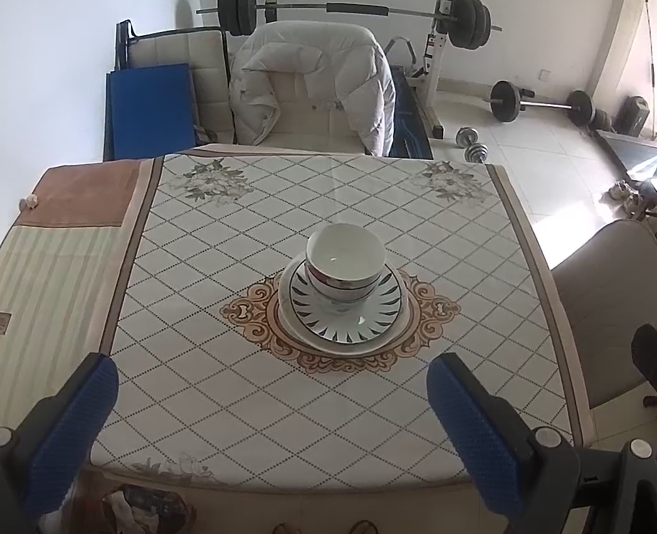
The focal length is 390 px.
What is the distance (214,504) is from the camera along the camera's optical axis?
44.9 centimetres

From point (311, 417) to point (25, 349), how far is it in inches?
20.62

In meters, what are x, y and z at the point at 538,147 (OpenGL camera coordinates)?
(1.435, 0.758, -2.211)

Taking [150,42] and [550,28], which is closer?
[150,42]

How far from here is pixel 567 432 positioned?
525mm

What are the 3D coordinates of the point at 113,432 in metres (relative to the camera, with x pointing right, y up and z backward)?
(-0.314, -0.258, -0.478)

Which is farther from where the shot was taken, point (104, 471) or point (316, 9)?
point (316, 9)

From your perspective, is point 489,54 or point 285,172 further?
point 489,54

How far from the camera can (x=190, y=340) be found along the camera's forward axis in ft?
1.917

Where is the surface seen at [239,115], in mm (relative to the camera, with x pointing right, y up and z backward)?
(-316, 556, -1310)

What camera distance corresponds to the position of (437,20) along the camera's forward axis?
5.927 ft

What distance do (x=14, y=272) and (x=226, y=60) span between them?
1.004 metres

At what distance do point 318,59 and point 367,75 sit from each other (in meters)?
0.173

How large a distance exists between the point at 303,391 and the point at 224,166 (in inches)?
20.88

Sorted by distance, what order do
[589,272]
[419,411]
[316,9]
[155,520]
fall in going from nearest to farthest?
[155,520] < [419,411] < [589,272] < [316,9]

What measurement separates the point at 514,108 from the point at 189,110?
204.0cm

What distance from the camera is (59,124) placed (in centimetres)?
81.8

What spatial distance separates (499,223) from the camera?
2.564ft

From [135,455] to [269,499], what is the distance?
0.672 feet

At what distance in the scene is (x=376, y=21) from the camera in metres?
2.005

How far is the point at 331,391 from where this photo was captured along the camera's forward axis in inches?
21.95

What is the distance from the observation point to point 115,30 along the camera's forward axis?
3.331 feet

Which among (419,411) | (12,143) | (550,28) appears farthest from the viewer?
(550,28)
